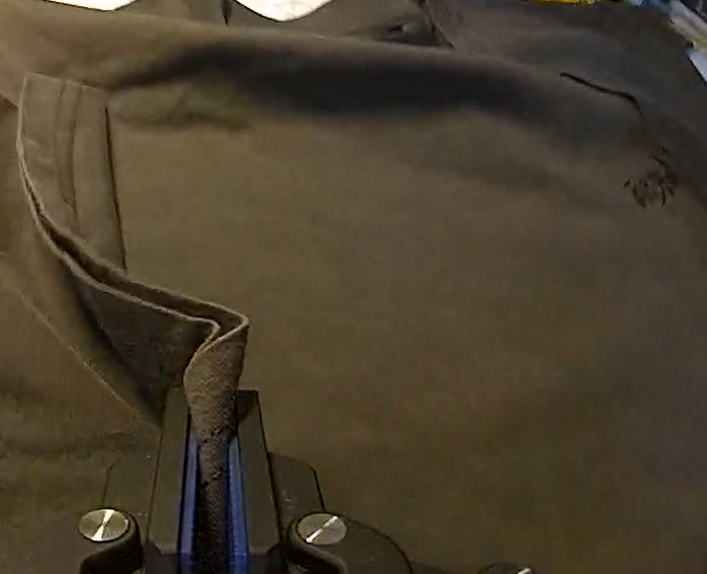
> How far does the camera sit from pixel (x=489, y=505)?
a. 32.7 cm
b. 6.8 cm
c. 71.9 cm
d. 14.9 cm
d.
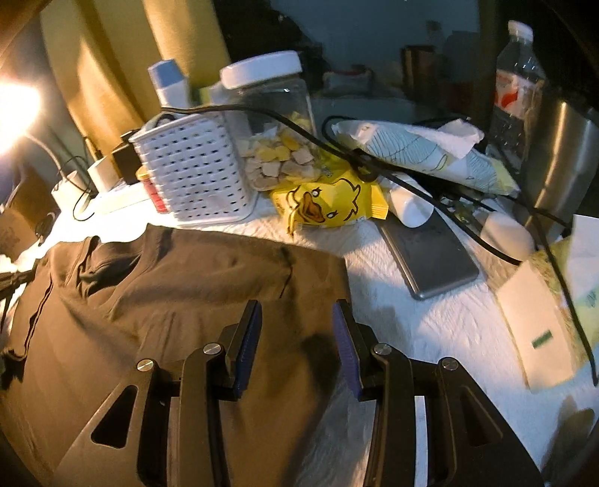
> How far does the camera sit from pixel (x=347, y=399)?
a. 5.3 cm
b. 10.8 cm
b.
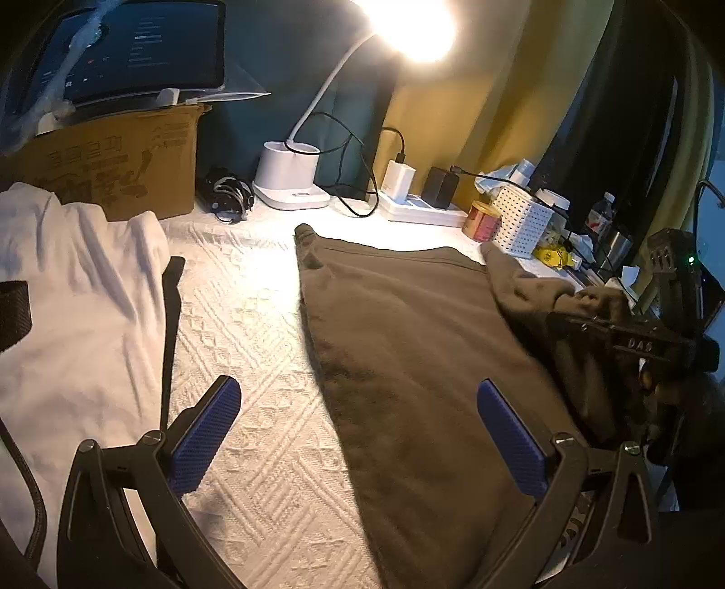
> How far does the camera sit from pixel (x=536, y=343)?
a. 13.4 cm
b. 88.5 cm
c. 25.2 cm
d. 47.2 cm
c.
